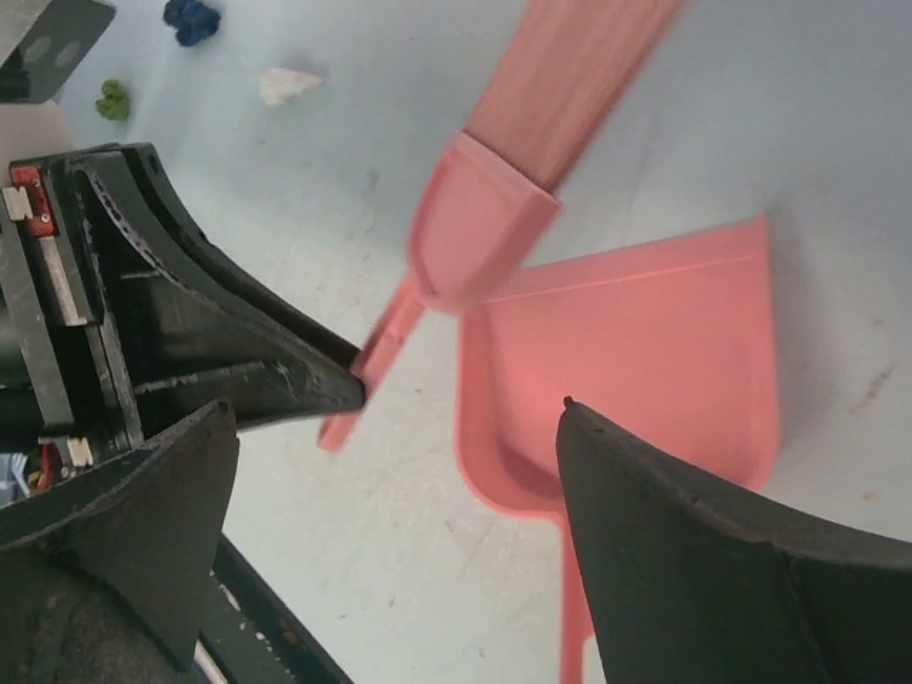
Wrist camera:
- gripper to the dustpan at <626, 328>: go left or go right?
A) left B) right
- B
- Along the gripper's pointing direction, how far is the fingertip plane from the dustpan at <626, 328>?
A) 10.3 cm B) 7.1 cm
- A
